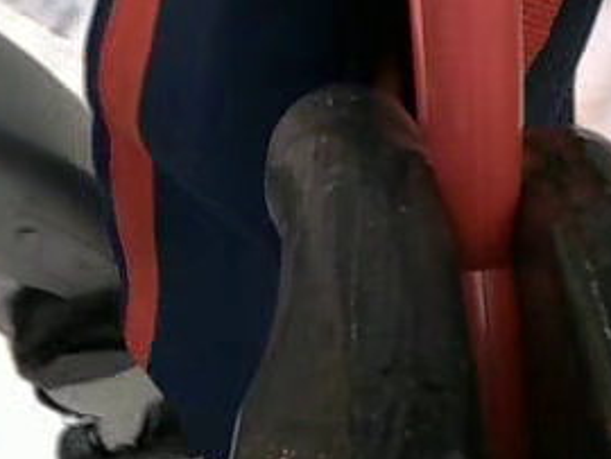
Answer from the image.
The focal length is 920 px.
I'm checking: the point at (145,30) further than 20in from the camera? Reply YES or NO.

NO

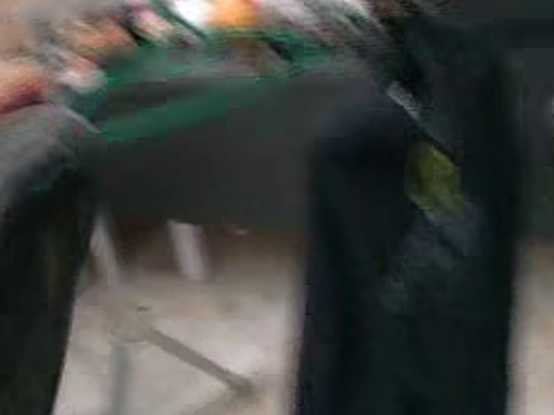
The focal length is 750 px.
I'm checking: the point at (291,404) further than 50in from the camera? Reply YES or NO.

NO

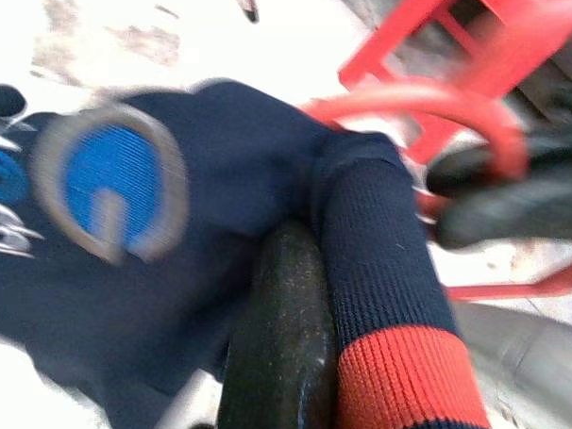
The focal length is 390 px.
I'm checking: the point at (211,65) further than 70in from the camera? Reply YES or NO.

NO

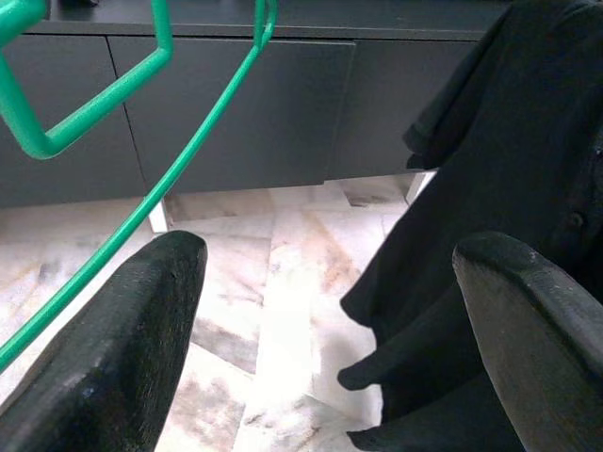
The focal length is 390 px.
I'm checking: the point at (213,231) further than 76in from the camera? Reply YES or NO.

NO

